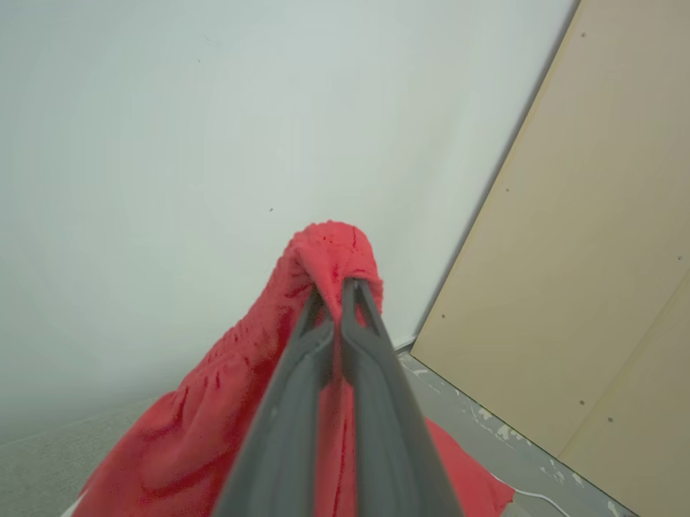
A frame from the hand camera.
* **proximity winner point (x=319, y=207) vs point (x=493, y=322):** Point (x=319, y=207).
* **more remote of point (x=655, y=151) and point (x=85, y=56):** Point (x=655, y=151).
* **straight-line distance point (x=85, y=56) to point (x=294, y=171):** 31 cm.
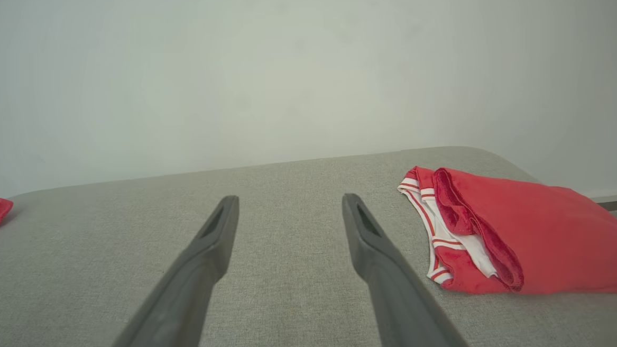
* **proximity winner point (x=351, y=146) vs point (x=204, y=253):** Point (x=204, y=253).
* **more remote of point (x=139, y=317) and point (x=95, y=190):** Point (x=95, y=190).
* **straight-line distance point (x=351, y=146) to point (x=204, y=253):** 61 cm.
